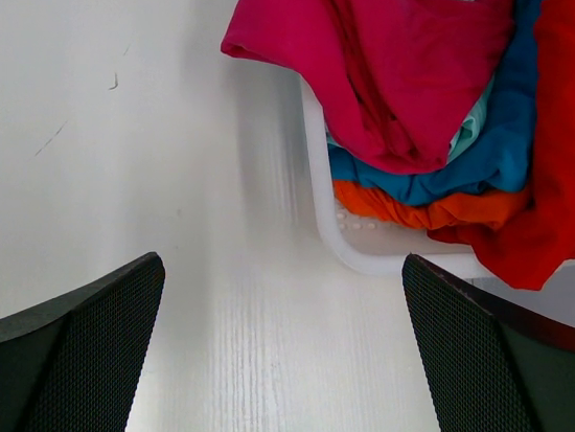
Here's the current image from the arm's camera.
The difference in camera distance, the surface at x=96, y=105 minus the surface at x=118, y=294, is 212 mm.
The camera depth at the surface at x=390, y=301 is 370 mm.
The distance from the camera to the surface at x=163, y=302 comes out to 310 mm.
